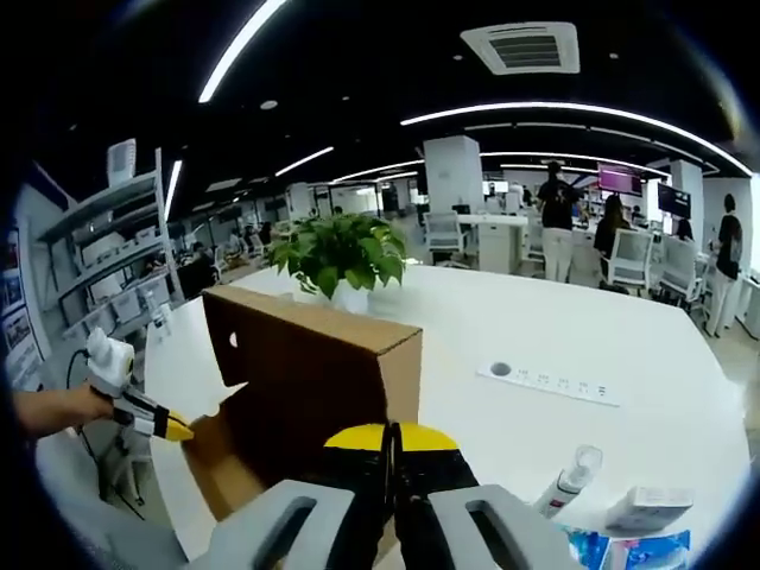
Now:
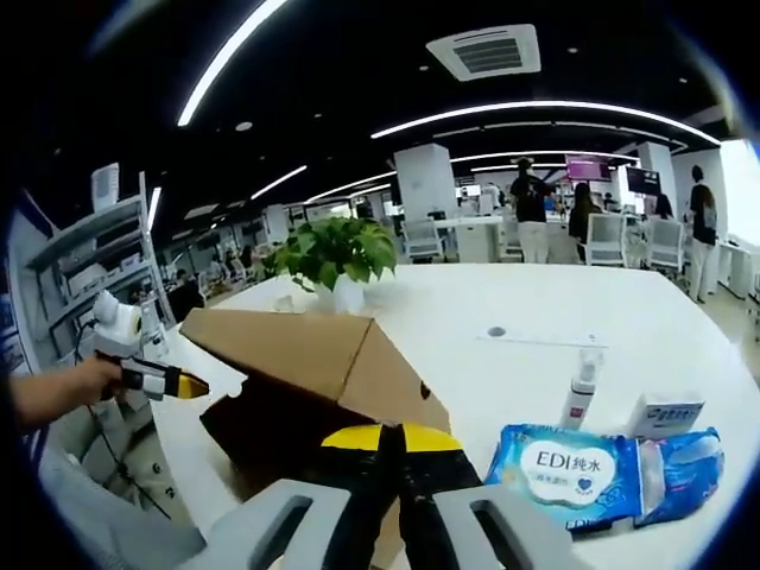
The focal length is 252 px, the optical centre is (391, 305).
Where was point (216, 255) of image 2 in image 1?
[236, 229]
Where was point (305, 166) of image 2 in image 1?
[332, 148]
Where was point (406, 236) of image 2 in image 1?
[428, 228]
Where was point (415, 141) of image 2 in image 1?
[445, 132]
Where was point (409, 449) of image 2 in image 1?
on the gripper
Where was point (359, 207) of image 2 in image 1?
[384, 191]
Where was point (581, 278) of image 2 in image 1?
[599, 309]
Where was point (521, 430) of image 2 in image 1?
hidden
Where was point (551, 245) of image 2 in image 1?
[574, 255]
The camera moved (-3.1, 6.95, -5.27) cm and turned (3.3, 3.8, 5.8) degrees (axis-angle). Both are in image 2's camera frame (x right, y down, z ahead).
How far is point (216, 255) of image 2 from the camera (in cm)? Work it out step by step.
Same point in image 1: (236, 229)
Lens distortion: too large to triangulate
Estimated depth ≈ 491.1 cm
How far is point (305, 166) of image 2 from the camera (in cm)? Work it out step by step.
Same point in image 1: (332, 148)
Lens distortion: too large to triangulate
Estimated depth ≈ 451.3 cm
